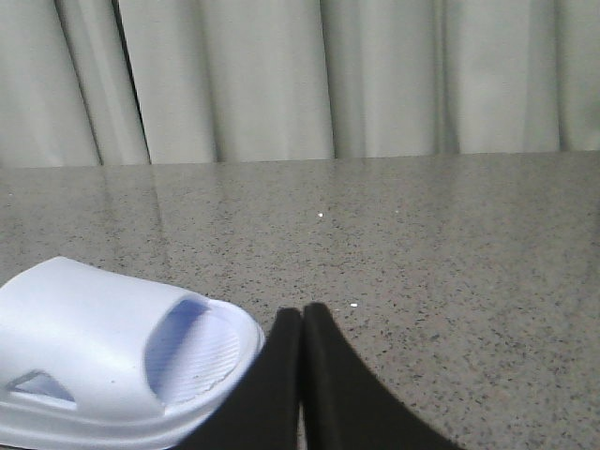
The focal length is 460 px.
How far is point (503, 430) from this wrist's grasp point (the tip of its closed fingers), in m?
0.135

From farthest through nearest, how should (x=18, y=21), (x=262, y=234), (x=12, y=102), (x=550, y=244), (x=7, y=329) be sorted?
(x=12, y=102) > (x=18, y=21) > (x=262, y=234) > (x=550, y=244) > (x=7, y=329)

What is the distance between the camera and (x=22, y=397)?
19.8 centimetres

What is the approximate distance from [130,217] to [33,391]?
0.287 meters

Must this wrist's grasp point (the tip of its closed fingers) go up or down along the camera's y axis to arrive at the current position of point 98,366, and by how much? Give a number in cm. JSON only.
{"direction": "down", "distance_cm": 3.2}

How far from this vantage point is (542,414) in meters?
0.207

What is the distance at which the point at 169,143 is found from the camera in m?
0.643

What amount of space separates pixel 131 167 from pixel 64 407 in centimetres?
49.7

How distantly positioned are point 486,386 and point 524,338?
0.048 m

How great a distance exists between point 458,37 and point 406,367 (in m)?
0.470

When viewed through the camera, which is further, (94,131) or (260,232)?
(94,131)

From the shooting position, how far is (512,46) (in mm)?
563

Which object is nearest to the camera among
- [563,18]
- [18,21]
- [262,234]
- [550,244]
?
[550,244]

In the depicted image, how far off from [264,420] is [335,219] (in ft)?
1.197

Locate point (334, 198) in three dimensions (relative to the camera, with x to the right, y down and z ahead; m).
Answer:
(0.032, -0.018, 0.484)

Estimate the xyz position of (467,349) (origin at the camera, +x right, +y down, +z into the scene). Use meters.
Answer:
(0.089, 0.073, 0.251)

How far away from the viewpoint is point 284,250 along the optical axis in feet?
1.234

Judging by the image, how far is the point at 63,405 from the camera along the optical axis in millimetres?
196

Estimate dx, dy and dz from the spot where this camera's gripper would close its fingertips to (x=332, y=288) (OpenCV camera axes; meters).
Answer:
(0.019, 0.019, 0.200)

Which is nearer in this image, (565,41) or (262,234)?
(262,234)

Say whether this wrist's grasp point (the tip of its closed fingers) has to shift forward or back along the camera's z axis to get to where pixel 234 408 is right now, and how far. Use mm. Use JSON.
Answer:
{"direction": "back", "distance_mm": 45}

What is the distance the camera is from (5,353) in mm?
199

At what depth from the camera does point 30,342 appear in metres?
0.201

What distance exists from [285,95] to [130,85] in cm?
21.4

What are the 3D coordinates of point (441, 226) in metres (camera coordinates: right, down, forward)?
(0.120, 0.010, 0.403)

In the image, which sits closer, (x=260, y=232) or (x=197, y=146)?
(x=260, y=232)

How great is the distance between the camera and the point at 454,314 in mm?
281
